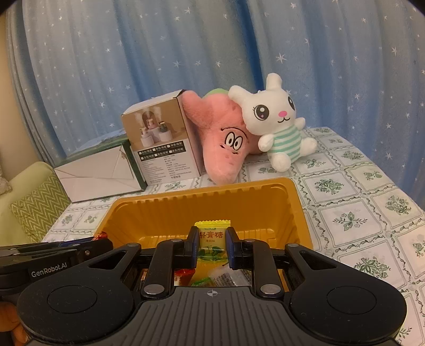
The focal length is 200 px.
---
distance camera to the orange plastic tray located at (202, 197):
26.3 cm.
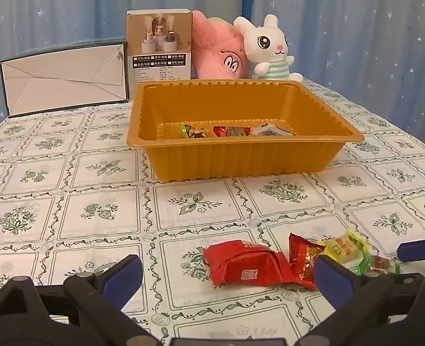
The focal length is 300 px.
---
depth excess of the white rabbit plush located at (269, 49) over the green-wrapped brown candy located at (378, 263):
37.3 cm.
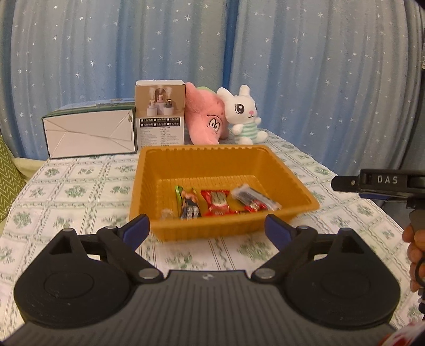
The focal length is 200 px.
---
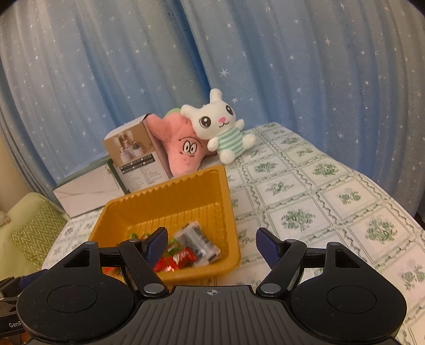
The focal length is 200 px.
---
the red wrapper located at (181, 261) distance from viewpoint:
25.7 cm.
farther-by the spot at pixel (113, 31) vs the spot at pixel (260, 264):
30.6 cm.
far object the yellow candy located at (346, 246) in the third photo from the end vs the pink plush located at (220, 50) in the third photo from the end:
The pink plush.
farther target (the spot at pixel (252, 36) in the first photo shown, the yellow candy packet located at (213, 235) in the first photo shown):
The spot at pixel (252, 36) in the first photo shown.
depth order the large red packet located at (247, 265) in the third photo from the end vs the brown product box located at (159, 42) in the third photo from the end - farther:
The brown product box.
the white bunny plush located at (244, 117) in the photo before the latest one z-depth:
54.8 cm.
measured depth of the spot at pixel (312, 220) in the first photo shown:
25.9 cm.
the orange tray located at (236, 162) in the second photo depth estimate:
33.2 cm.
